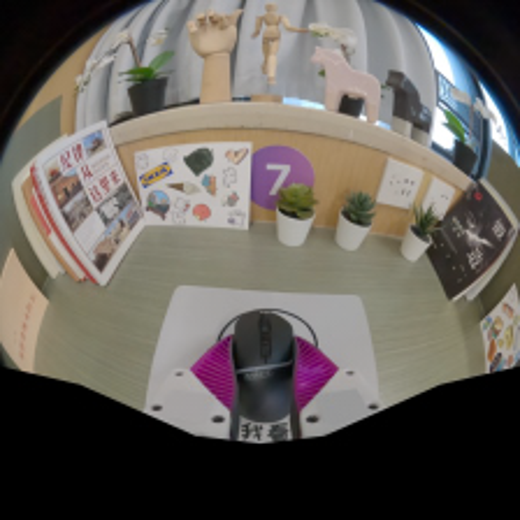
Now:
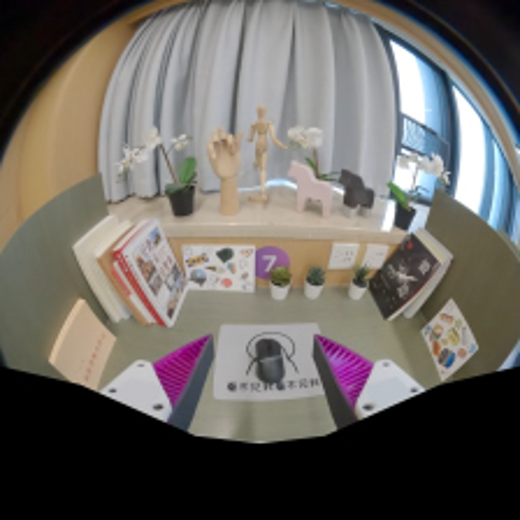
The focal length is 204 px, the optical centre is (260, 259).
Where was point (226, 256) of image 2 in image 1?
[201, 163]
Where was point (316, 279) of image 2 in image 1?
[360, 215]
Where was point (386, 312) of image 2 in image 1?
[451, 288]
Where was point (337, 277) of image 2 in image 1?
[385, 222]
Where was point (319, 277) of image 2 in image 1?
[364, 211]
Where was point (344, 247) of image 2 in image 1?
[403, 169]
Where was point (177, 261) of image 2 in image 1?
[128, 179]
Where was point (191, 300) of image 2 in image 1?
[145, 243]
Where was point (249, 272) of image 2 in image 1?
[240, 193]
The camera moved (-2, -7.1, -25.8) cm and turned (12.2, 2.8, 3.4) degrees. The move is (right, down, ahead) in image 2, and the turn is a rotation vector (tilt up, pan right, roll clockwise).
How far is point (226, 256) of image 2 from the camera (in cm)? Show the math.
Match in image 1: (201, 163)
Lens distortion: too large to triangulate
Estimated depth ≈ 55.8 cm
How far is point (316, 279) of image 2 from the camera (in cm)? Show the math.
Match in image 1: (360, 215)
Lens distortion: too large to triangulate
Estimated depth ≈ 55.5 cm
